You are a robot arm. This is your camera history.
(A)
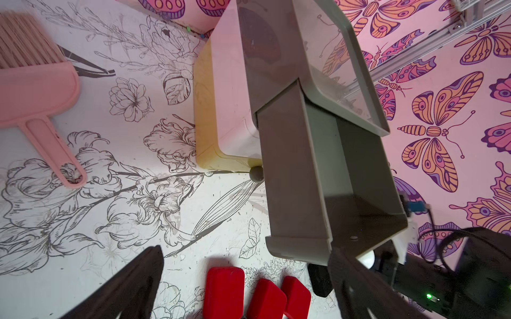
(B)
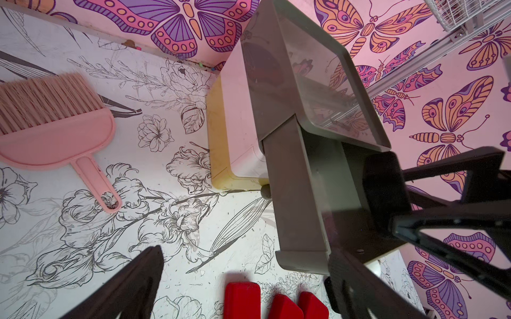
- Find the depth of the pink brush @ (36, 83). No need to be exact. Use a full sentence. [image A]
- Measured from the camera, the pink brush @ (36, 83) is 0.20 m away.
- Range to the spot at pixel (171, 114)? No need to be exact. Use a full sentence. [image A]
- In camera coordinates, the spot at pixel (171, 114) has a depth of 0.29 m.
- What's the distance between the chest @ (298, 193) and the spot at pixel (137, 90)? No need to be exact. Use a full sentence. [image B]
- The direct distance between the chest @ (298, 193) and the spot at pixel (137, 90) works out to 0.31 m.
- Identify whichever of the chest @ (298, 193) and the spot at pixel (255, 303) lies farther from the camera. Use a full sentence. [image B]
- Measured from the camera, the farther of the chest @ (298, 193) and the spot at pixel (255, 303) is the spot at pixel (255, 303).
